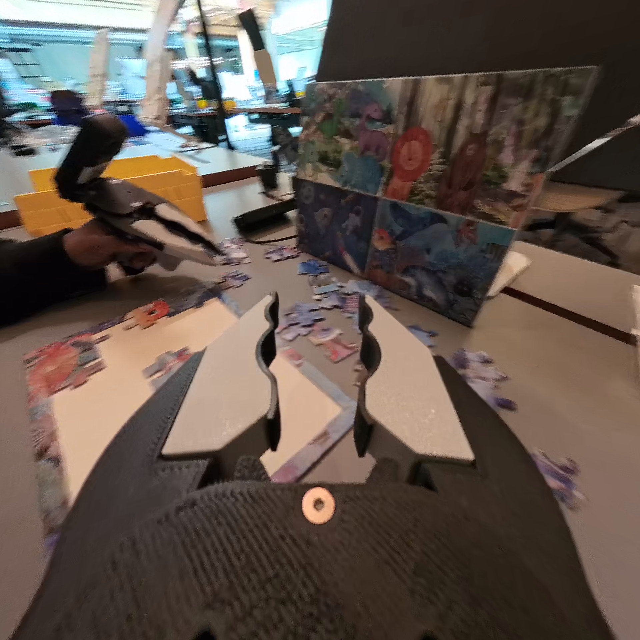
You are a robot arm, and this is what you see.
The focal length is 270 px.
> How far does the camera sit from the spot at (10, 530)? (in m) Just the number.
0.18
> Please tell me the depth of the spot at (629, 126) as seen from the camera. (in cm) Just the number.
20
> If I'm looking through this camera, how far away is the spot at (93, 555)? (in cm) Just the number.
5
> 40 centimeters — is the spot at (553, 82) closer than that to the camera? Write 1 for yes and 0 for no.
1
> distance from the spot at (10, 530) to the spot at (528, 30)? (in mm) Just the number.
544
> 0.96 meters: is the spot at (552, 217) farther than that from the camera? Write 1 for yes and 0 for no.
1
